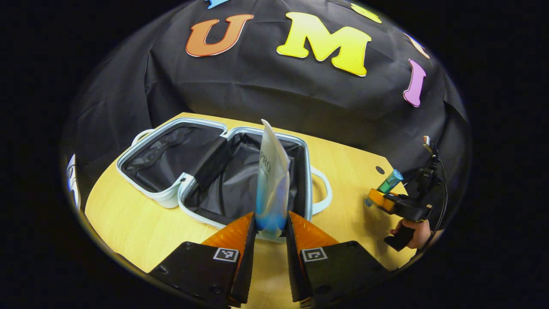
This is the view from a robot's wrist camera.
Tell me the distance between the camera and pixel (215,108). Answer: 0.546 m
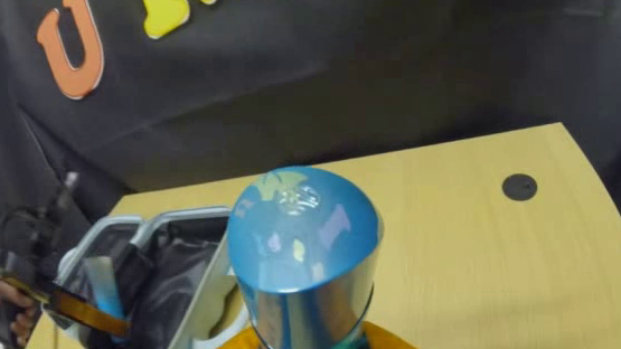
Tell me the distance between the camera and the bare light-wood desk located at (513,282). Answer: 0.305 m
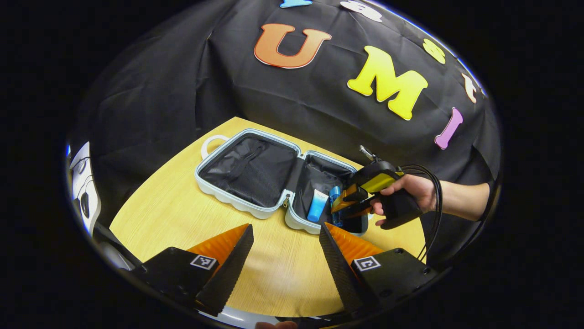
Tell me the distance between the camera and pixel (191,254). Answer: 0.062 m
